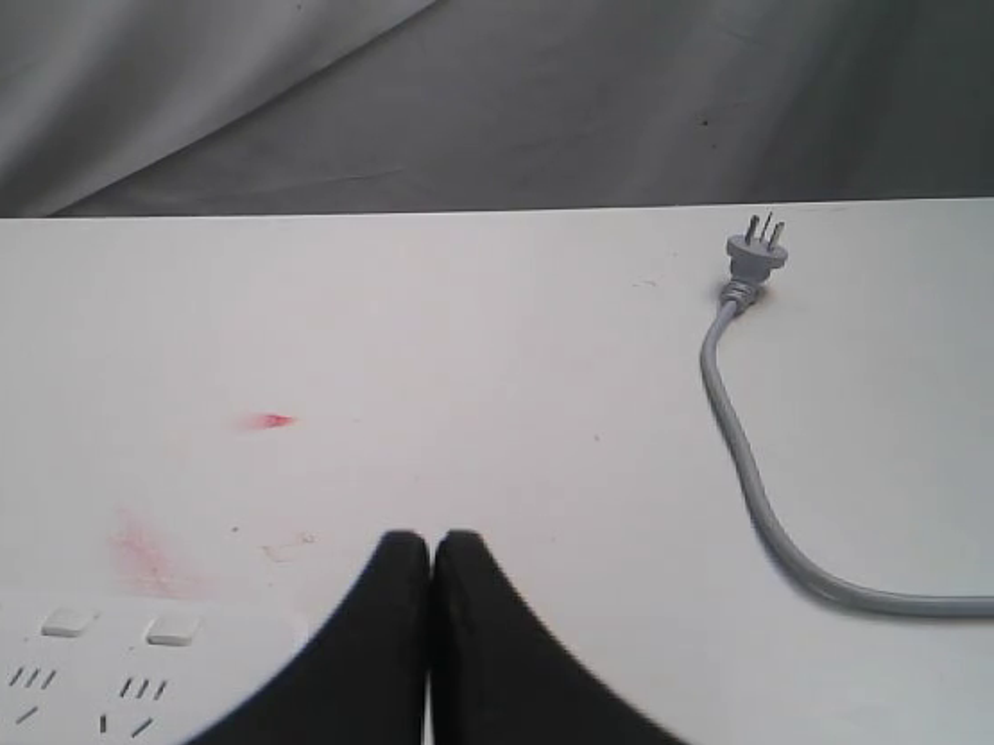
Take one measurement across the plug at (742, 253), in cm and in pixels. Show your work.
Actual size ≈ 3.0 cm
Edge pixels: (728, 242), (769, 274)
Size in the image = √((769 − 728)² + (274 − 242)²) = 52 px
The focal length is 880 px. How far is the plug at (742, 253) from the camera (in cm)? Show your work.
Distance from the camera = focal length × actual size ÷ size in the image = 880 × 3.0 ÷ 52 = 50.8 cm
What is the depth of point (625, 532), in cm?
37.0
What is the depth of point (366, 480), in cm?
41.7
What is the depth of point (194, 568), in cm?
37.9
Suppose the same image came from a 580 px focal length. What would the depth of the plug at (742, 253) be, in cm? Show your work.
Distance from the camera = focal length × actual size ÷ size in the image = 580 × 3.0 ÷ 52 = 33.5 cm
